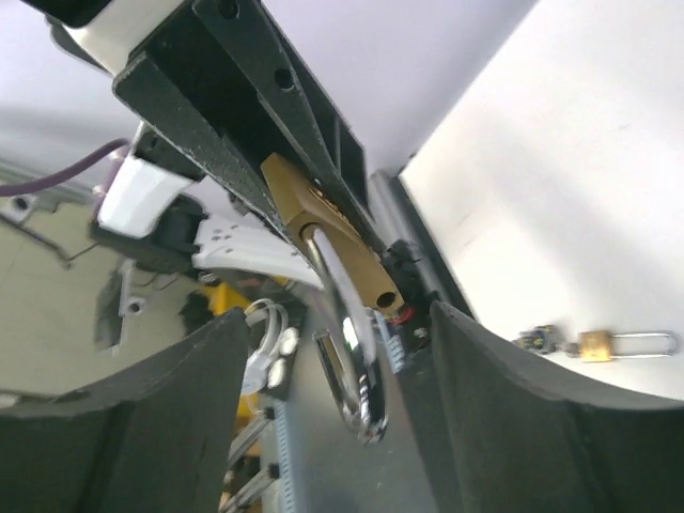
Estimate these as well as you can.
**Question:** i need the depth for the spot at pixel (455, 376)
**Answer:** 11.4 centimeters, roughly.

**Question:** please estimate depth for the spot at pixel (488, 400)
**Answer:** I'd say 8.9 centimeters.

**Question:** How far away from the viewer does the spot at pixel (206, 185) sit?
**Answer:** Roughly 82.8 centimeters.

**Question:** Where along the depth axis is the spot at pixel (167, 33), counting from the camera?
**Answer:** 17.0 centimeters from the camera.

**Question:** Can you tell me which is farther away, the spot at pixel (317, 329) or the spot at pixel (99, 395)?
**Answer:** The spot at pixel (317, 329), it's more distant.

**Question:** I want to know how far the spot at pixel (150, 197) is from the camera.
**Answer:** The spot at pixel (150, 197) sits about 41.1 centimeters away.

